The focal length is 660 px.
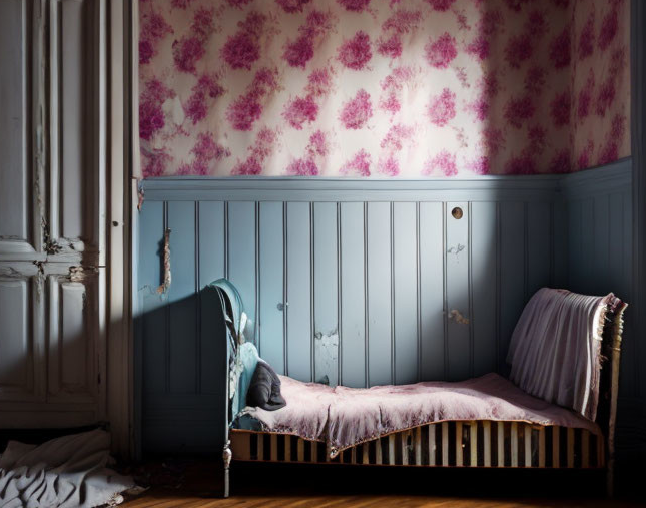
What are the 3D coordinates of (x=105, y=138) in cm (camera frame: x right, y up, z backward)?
(-111, 59, -338)

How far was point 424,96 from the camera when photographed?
3.57 m

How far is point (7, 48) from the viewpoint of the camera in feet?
11.0

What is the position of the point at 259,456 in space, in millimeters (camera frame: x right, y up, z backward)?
(-265, -850, -2746)

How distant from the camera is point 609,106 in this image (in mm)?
3254

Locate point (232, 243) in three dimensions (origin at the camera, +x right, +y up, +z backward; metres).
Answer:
(-0.47, 0.05, -3.46)

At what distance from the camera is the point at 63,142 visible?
133 inches

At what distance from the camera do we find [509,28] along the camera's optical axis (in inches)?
142

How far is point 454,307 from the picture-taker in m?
3.52

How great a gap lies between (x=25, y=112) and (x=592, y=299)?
286 cm

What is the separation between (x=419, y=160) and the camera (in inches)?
140

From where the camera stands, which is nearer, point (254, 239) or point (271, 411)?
point (271, 411)

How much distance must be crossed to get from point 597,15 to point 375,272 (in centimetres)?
166

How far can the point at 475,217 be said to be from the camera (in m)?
3.55

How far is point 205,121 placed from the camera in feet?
11.4

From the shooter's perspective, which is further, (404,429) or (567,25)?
(567,25)

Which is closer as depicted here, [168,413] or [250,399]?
[250,399]

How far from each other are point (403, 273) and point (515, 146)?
90cm

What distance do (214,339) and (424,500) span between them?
1.34m

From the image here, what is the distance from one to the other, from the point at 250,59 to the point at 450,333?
177cm

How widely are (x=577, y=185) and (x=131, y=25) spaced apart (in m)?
2.41
